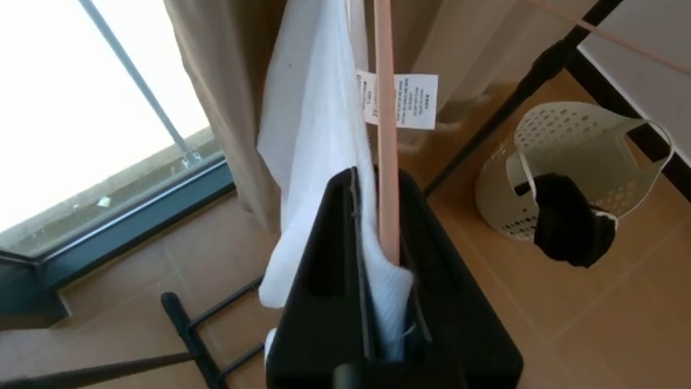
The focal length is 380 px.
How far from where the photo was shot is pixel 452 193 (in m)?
1.305

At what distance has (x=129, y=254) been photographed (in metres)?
1.139

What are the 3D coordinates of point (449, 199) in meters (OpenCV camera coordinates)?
(0.351, 0.017, 1.295)

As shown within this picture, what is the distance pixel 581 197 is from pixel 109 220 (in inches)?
52.31

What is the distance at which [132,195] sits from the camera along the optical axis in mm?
1147

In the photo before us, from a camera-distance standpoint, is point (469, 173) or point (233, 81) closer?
point (233, 81)

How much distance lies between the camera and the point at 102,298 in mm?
1083

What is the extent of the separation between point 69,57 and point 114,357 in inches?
31.45

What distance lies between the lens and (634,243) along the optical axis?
4.329ft

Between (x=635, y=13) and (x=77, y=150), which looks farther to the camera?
(x=635, y=13)

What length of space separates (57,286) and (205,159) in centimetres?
55.2

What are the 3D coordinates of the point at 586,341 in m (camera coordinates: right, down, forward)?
(0.758, 0.464, 1.183)

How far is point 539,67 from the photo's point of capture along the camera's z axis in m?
0.502

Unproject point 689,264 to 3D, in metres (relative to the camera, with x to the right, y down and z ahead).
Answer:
(1.200, 0.244, 1.313)

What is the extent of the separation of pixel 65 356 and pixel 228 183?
0.658 metres

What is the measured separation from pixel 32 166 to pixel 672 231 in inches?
77.18

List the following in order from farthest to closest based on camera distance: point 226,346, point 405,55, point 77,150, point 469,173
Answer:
point 469,173
point 226,346
point 77,150
point 405,55

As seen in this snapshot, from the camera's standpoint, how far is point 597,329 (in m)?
1.200

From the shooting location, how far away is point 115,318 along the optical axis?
3.499ft

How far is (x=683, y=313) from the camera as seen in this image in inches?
49.19

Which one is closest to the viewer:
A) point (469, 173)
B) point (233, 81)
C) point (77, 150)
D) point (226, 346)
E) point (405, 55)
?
point (233, 81)

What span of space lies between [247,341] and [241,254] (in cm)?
25.6

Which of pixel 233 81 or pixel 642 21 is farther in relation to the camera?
pixel 642 21
